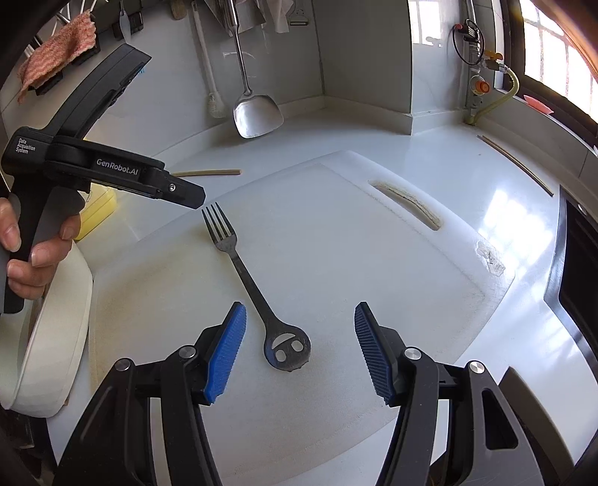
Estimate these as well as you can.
Is the separation between the spot at (192,415) and the camera under 10 cm? Return a boolean.
true

How far is the spot at (199,306) from me, looking through this camera? Answer in cm.
16.5

Which lies at a shorter distance from the camera: the spot at (128,332) or the spot at (179,251)?
spot at (128,332)

